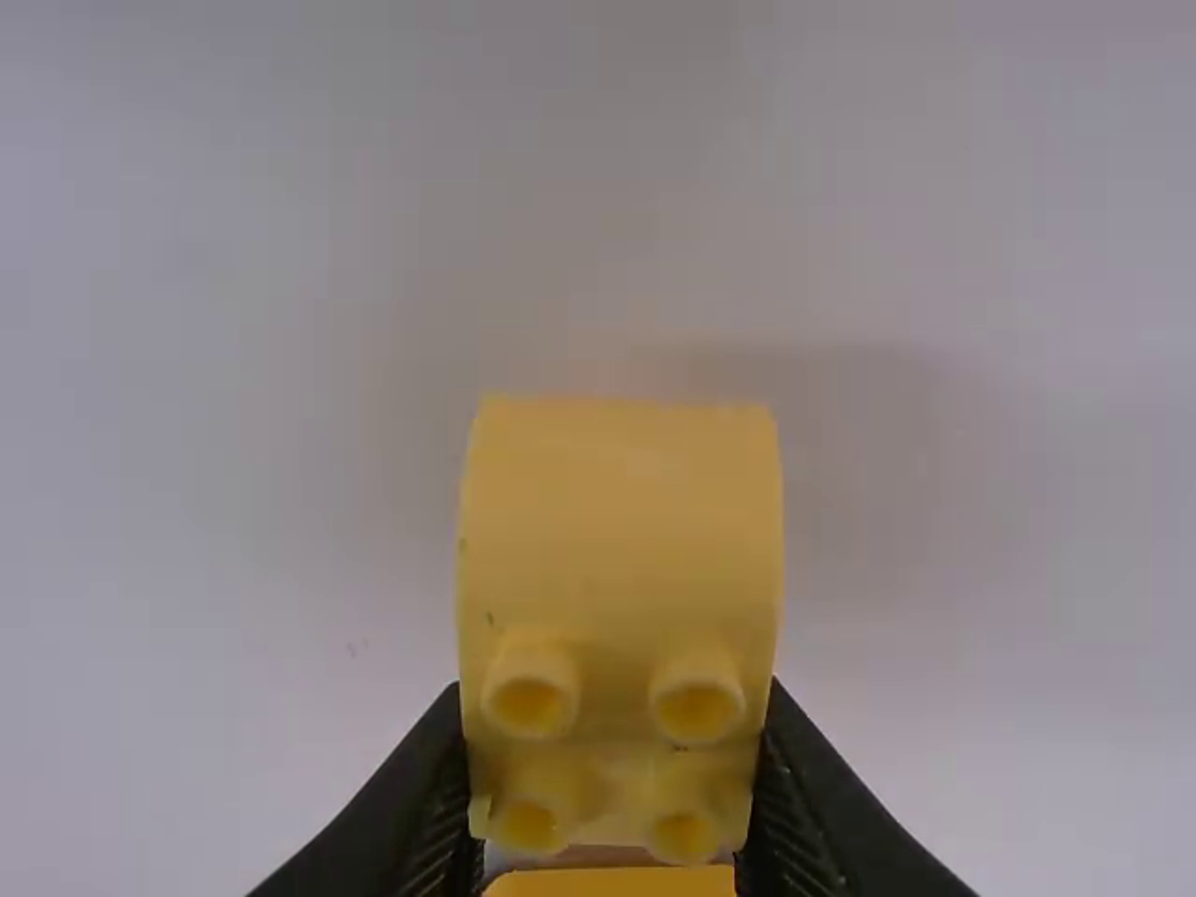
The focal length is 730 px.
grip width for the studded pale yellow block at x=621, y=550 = 3.3 centimetres
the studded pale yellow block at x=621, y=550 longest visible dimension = 5.0 centimetres
